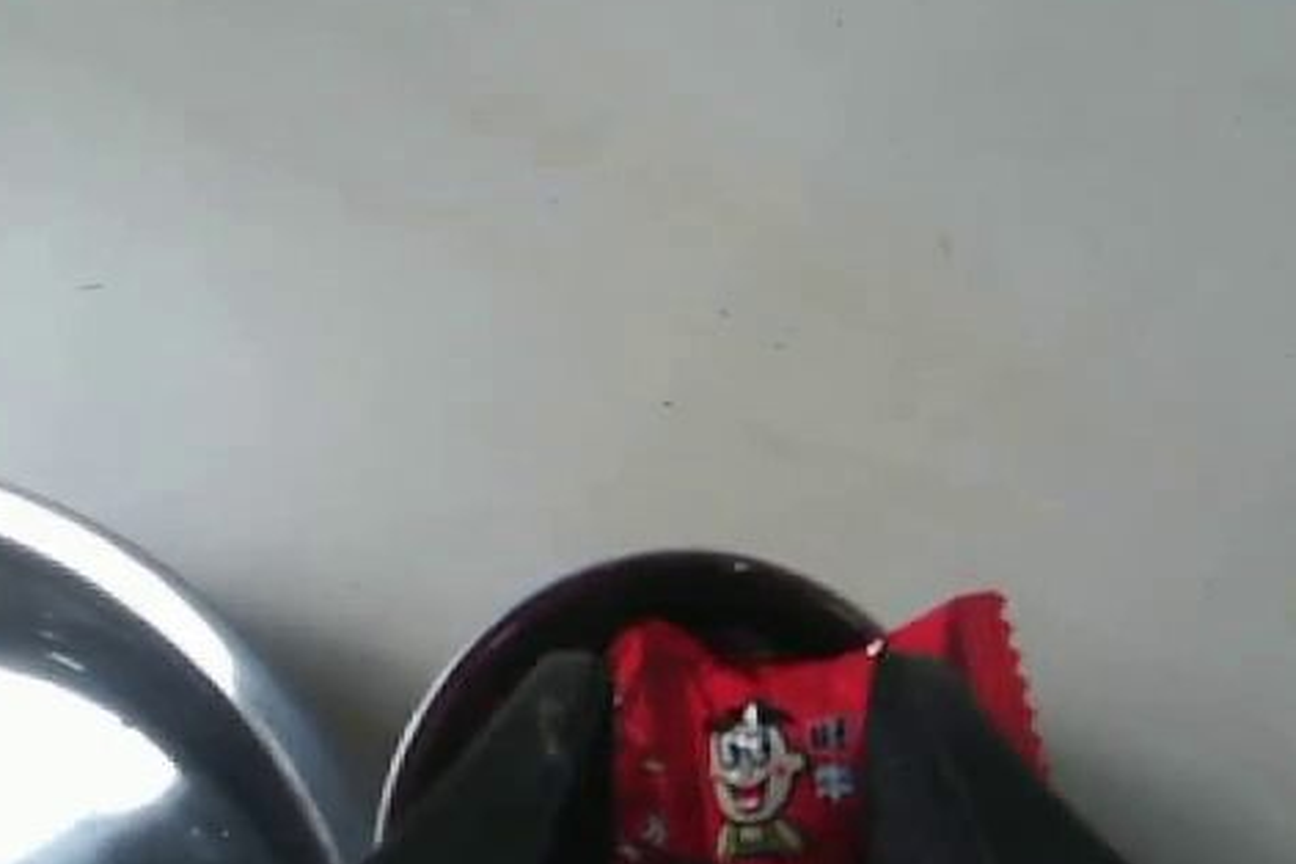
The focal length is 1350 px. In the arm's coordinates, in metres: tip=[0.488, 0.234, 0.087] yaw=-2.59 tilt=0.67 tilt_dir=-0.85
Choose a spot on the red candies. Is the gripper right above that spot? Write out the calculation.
Red candies: pixel (760, 774)
Going straight down, the gripper lands at: (758, 755)
Error right in the image ≈ 0.000 m
Error up in the image ≈ -0.001 m
Image right, in the arm's axes = (cos(yaw), sin(yaw)) = (cos(-2.59), sin(-2.59)) = (-0.852, -0.524)
Image up, in the arm's axes = (-sin(yaw), cos(yaw)) = (0.524, -0.852)
Move = error right · image right + error up · image up = 0.000 · (-0.852, -0.524) + (-0.001) · (0.524, -0.852) = (-0.001, 0.001) m
New position = tip + move = (0.488, 0.234) + (-0.001, 0.001) = (0.487, 0.235) m
Length of the move = √((-0.001)² + 0.001²) = 0.001 m
Lined up (within 0.02 m)? 0.001 < 0.02, so yes
